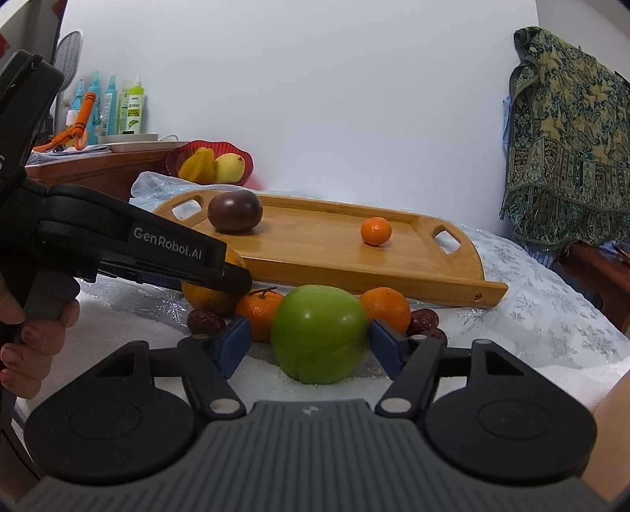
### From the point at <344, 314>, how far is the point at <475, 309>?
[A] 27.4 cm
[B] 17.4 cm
B

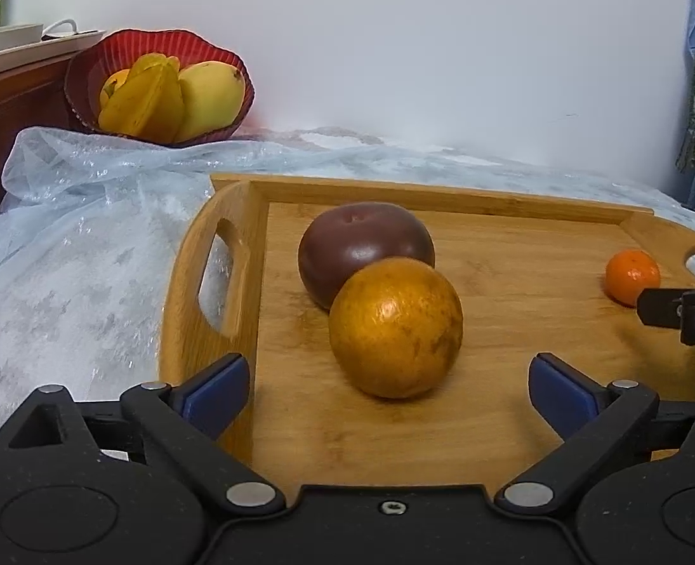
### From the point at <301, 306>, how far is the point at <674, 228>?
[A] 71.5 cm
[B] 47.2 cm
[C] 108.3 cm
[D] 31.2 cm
D

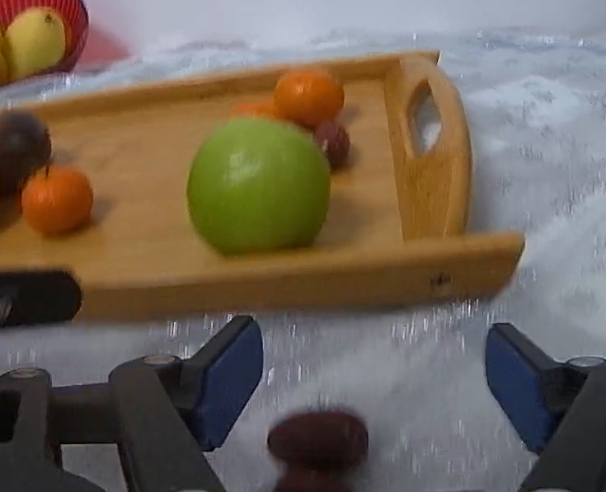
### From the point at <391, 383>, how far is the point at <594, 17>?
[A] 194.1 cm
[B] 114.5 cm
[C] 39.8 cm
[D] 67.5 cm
D

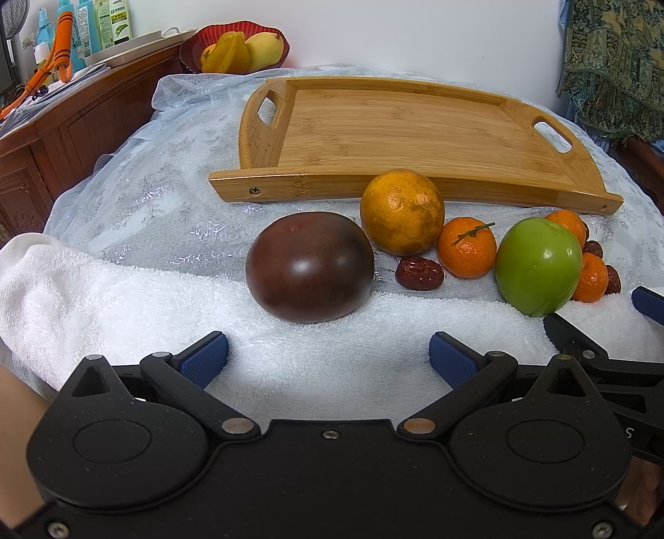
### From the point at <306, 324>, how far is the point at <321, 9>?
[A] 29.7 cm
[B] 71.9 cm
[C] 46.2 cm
B

